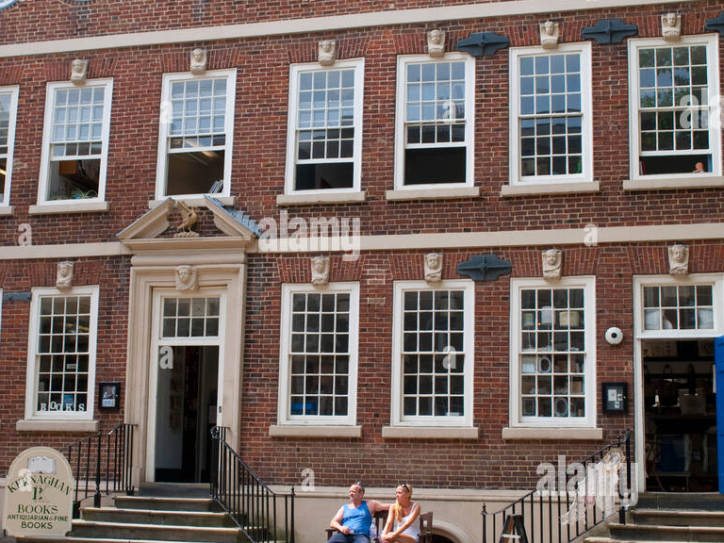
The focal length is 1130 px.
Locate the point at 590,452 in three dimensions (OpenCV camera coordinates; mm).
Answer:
(2872, 2285, 14322)

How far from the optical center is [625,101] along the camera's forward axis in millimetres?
15087

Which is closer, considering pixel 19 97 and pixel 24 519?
pixel 24 519

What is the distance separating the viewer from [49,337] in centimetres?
1640

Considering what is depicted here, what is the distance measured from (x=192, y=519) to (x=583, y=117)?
7349 millimetres

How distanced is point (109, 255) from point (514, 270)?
581 centimetres

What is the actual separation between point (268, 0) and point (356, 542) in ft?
25.8

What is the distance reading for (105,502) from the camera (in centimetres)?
1487

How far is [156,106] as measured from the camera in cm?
1657

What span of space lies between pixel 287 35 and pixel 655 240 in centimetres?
591

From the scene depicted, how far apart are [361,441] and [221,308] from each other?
9.05ft

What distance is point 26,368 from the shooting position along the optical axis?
16324 mm

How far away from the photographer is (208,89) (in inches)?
650

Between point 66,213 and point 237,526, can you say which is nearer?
point 237,526

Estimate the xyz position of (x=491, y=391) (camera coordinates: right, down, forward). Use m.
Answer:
(1.68, 1.56, 14.75)

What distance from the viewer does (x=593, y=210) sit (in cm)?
1489

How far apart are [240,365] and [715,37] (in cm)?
766

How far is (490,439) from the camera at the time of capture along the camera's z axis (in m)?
14.6

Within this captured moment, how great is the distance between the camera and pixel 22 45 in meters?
17.2

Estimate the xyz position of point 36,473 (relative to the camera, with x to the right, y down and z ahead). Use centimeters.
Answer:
(-421, 262, 1439)
